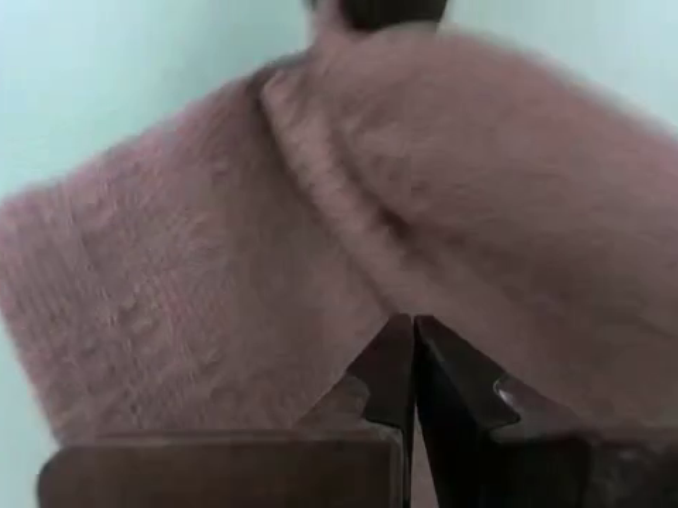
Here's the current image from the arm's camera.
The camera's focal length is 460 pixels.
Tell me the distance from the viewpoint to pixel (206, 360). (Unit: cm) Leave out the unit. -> 13.5
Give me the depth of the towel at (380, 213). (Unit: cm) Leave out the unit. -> 14.8
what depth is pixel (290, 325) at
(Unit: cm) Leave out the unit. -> 14.3
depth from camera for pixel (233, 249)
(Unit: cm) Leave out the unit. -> 14.7
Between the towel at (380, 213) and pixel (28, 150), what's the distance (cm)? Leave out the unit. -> 12.3
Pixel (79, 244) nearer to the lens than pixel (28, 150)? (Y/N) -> Y.
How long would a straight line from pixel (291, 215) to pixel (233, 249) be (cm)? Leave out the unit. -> 2.2
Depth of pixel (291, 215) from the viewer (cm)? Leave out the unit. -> 15.3
